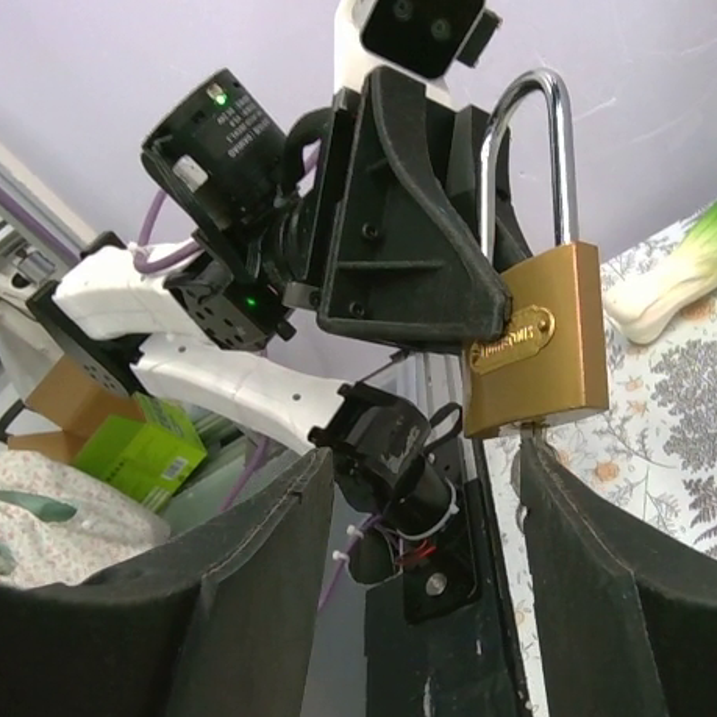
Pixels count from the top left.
how far ahead along the gripper direction is the padlock
(in inches) Leave out the unit.
1.0
What direction, left or right, puts the gripper in line with the padlock?
right
